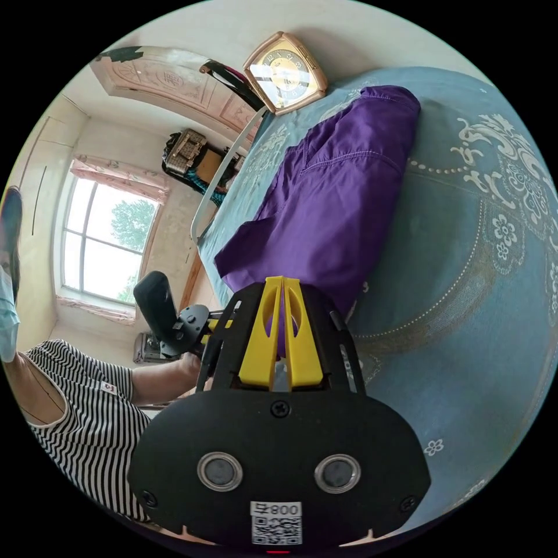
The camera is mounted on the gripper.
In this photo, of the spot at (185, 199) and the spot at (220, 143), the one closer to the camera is the spot at (220, 143).
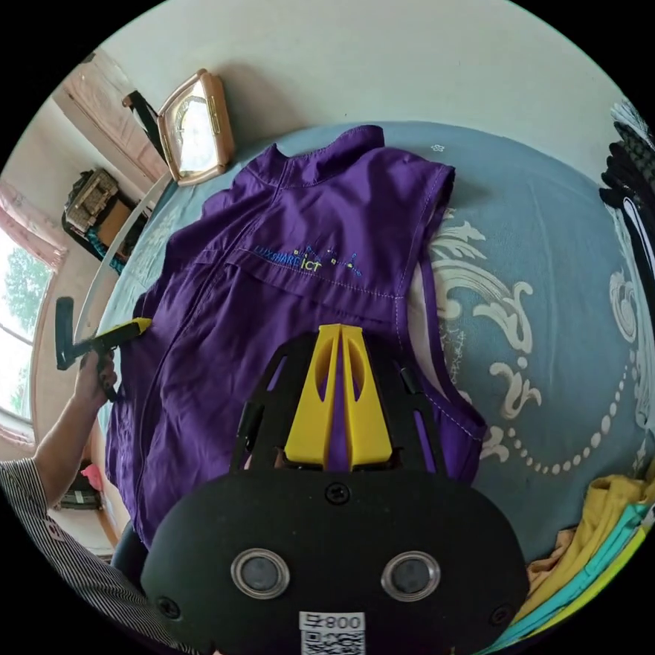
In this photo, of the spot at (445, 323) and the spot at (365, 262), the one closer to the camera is the spot at (445, 323).
